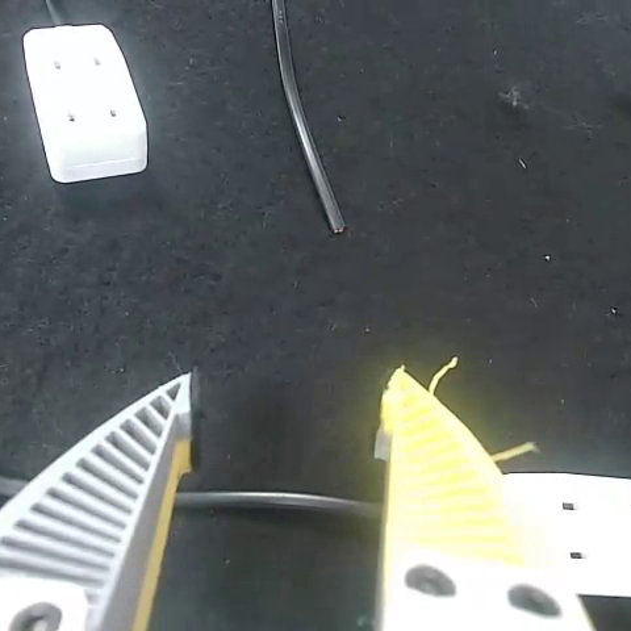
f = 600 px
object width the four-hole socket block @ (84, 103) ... 1.2in
